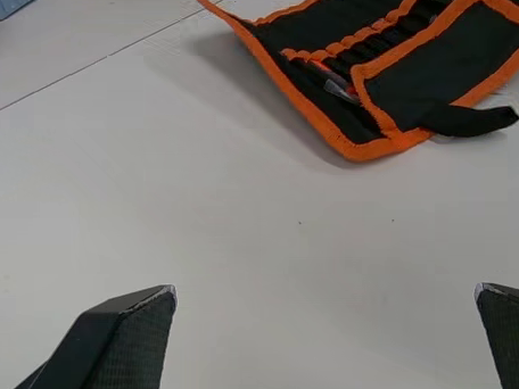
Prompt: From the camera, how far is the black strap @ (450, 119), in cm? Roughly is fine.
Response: It's about 26 centimeters away.

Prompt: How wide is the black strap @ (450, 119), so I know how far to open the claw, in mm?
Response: That'd be about 17 millimeters.

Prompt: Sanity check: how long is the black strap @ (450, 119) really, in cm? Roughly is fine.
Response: Looks like 5 centimeters.

